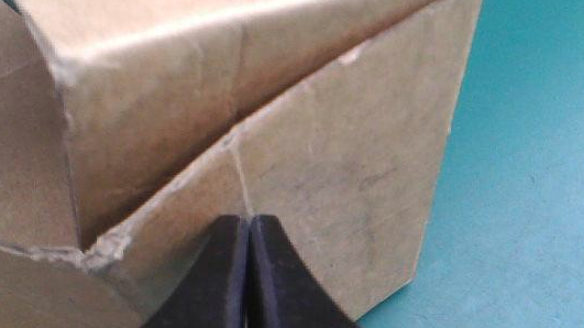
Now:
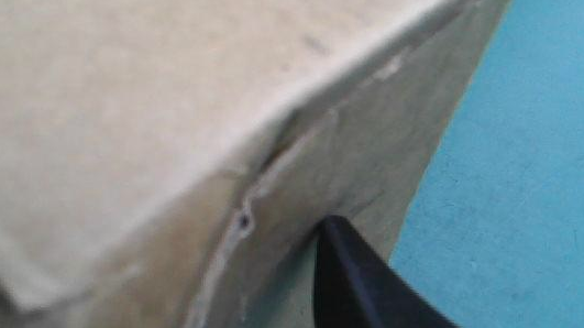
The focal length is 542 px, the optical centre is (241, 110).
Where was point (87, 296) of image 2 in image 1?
on the gripper
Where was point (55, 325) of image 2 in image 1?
on the gripper
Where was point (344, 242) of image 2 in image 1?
on the gripper
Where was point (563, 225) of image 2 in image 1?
out of view
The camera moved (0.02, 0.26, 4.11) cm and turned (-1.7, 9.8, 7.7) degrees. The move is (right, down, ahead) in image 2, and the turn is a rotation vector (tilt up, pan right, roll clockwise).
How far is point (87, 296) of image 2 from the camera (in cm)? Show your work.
Match in image 1: it moves with the camera, so can't triangulate
Depth by eye ≈ 5.6 cm
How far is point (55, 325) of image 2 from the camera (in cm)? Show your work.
Match in image 1: it moves with the camera, so can't triangulate
Depth by eye ≈ 5.4 cm
